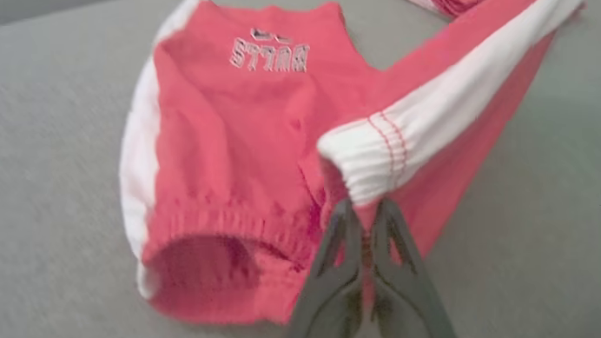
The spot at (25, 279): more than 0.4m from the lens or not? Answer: nope
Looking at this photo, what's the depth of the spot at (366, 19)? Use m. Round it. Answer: Looks like 0.43m.
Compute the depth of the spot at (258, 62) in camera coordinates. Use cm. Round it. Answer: Close to 32cm.
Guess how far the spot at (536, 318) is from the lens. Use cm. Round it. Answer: Estimated at 23cm.
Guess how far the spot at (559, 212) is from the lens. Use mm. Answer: The spot at (559, 212) sits about 281mm away.
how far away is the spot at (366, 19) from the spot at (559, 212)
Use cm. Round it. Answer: Close to 26cm.
